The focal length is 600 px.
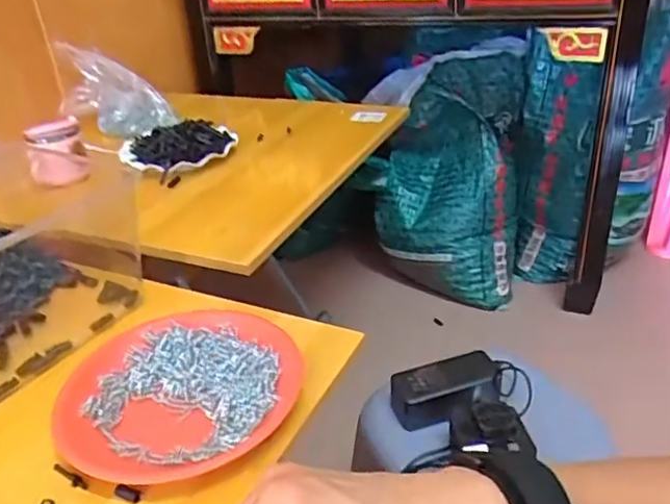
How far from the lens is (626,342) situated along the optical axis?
163.0 centimetres

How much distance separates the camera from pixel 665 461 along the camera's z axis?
304 millimetres

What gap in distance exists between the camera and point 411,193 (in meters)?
1.45

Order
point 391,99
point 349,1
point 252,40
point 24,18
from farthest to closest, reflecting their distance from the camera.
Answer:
point 391,99 > point 252,40 > point 349,1 > point 24,18

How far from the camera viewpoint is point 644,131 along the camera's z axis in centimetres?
126.2

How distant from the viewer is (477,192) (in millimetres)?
1411

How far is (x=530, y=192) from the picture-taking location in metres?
1.49

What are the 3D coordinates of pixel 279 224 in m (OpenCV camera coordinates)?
(-0.145, -0.072, 1.565)

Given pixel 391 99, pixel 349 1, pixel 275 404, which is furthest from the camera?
pixel 391 99

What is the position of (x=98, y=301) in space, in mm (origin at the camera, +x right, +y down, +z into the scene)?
(-253, 53, 645)

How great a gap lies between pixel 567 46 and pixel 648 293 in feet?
2.56

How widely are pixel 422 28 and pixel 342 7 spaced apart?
0.17 meters

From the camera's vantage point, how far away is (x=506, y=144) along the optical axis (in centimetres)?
146.5

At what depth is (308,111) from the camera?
1.22 meters

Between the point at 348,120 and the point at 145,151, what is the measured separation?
1.350ft

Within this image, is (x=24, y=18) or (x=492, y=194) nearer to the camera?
(x=24, y=18)

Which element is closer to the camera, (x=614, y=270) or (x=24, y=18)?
(x=24, y=18)

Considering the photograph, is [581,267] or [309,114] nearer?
[309,114]

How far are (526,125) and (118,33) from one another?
3.144ft

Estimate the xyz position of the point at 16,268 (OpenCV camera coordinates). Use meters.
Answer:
(-0.359, 0.018, 0.677)

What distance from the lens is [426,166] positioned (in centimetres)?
148.0

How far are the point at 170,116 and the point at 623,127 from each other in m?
0.91

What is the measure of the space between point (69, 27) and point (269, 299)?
0.72m
